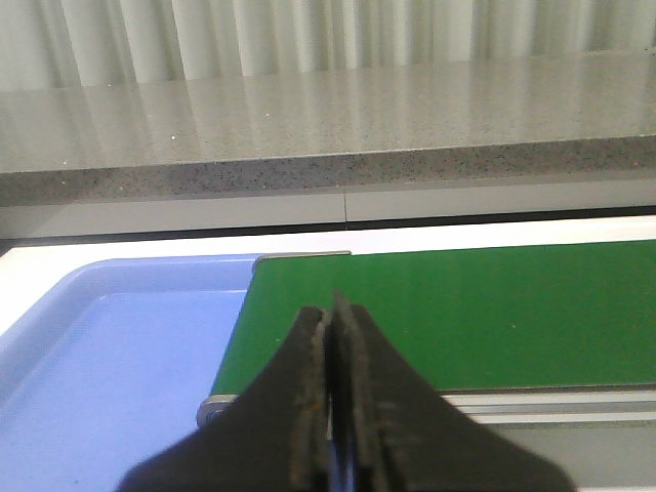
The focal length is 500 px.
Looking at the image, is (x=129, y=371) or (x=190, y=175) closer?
(x=129, y=371)

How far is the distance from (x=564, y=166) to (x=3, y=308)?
596 mm

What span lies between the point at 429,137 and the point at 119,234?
0.396 metres

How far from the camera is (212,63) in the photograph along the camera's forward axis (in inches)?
40.69

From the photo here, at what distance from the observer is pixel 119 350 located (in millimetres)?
424

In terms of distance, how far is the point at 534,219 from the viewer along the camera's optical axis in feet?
1.938

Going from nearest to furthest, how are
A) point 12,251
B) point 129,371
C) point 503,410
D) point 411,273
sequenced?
1. point 503,410
2. point 411,273
3. point 129,371
4. point 12,251

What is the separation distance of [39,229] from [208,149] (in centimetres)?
23.1

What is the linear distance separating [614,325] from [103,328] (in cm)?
40.3

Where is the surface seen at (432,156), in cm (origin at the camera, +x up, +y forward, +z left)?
(7.4, 55.3, -11.4)

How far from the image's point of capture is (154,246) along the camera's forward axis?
1.970ft

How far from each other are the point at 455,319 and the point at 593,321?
3.16 inches

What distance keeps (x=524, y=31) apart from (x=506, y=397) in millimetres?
894

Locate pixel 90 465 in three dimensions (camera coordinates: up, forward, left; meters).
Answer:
(-0.155, 0.323, 0.152)

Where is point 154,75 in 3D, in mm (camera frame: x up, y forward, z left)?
(308, 1053, 363)

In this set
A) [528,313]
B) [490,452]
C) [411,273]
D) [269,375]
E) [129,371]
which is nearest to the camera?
[490,452]

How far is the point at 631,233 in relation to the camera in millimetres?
537

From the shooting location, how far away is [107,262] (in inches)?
19.82

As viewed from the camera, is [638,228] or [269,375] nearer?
[269,375]

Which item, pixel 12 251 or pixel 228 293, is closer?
pixel 228 293

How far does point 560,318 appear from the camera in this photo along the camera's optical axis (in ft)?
1.015

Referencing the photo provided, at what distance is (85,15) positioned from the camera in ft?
3.314

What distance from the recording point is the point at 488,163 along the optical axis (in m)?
0.554
